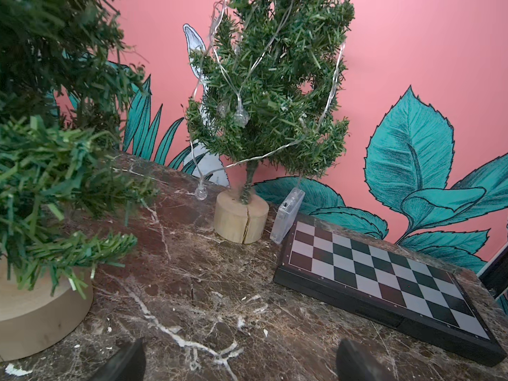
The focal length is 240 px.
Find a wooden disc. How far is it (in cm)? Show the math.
Location: (238, 219)
Edges: (214, 212), (265, 221)
Size in the image = √((265 − 214)² + (221 − 212)²) = 52 px
Actual size ≈ 8.7 cm
Distance from the camera = focal length × actual size ÷ size in the image = 240 × 8.7 ÷ 52 = 40.2 cm
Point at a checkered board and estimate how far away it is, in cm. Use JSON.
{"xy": [404, 293], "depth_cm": 33.5}
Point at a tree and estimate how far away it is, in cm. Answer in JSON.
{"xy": [290, 33], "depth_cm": 25.3}
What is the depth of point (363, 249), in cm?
41.1
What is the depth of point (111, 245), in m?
0.17
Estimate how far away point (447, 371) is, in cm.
28.1
